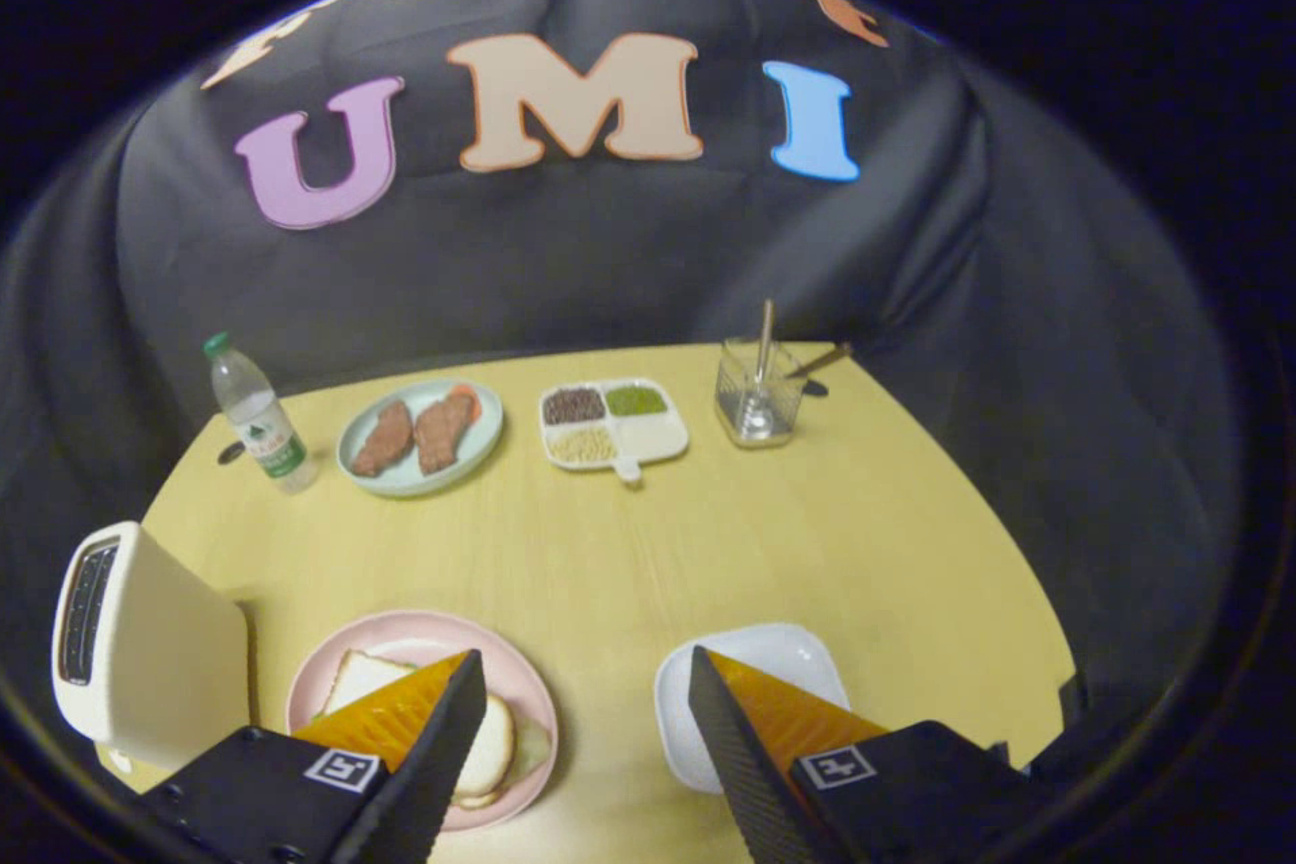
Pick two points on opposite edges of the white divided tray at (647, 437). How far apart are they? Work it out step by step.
Physical size ~ 16.9 cm
Edge pixels: (542, 439), (685, 424)
Apparent size = sqrt((685 - 542)**2 + (439 - 424)**2) = 144 px
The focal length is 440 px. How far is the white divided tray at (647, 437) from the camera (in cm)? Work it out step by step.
Depth = focal length * physical size / apparent size = 440 * 16.9 / 144 = 51.6 cm
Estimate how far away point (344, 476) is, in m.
0.479
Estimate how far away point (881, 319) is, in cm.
72.5
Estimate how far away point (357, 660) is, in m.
0.272
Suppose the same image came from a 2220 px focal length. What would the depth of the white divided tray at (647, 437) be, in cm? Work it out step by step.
Depth = focal length * physical size / apparent size = 2220 * 16.9 / 144 = 260.5 cm
